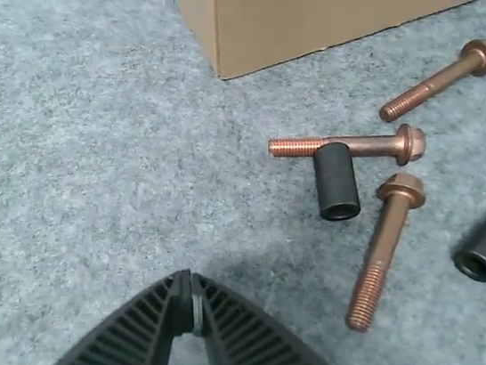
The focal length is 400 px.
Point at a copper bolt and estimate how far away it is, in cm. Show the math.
Position in the image: (401, 193)
Edges: (346, 320), (410, 175)
Size in the image = √((410 − 346)² + (320 − 175)²) = 158 px
Physical size ≈ 6.6 cm
Distance from the camera = focal length × physical size ÷ size in the image = 400 × 6.6 ÷ 158 = 16.7 cm
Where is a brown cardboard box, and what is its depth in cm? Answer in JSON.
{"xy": [246, 36], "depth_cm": 18.6}
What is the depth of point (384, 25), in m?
0.207
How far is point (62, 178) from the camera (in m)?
0.186
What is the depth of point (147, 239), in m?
0.171
